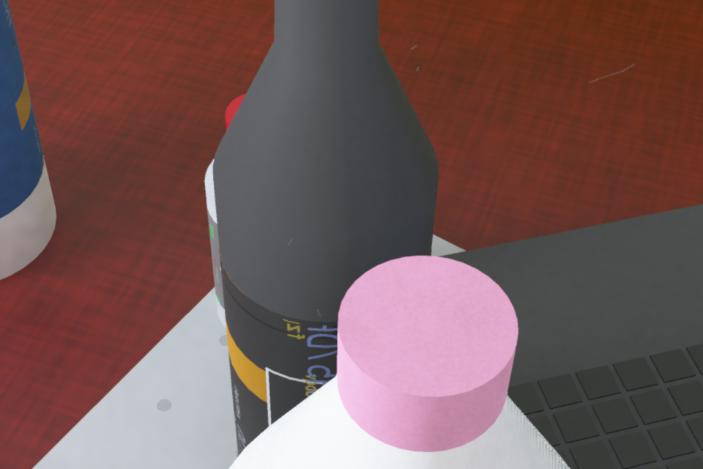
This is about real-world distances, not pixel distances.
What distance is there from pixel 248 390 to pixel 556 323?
0.621 ft

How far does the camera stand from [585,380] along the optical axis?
0.562 metres

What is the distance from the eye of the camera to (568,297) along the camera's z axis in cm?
59.7

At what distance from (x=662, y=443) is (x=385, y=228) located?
22.3cm

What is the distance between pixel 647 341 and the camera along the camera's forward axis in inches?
22.81

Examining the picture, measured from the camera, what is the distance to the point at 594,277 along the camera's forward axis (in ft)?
1.990

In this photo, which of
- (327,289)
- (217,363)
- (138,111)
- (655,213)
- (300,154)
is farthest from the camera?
(138,111)

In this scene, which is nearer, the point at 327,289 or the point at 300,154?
the point at 300,154

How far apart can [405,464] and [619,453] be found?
0.352 metres

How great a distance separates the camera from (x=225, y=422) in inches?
21.96

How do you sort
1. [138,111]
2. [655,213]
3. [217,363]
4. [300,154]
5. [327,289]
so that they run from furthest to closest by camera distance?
[138,111] → [655,213] → [217,363] → [327,289] → [300,154]

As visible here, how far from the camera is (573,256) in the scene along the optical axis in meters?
0.616

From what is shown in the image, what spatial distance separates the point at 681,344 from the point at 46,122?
372mm

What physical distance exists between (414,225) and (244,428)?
0.137m

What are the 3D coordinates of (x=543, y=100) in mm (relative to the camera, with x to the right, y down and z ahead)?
(114, -79, 717)

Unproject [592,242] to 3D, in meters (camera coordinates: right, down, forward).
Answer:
(0.124, 0.004, 0.623)

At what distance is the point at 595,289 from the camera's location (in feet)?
1.973

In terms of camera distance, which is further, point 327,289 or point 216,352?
point 216,352

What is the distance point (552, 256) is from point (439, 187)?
0.082 metres

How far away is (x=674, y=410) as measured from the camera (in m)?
0.552

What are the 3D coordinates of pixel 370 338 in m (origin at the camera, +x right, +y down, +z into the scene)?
(0.003, 0.017, 0.199)

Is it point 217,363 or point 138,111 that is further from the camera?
point 138,111

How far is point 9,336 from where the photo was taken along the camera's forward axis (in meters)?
0.589
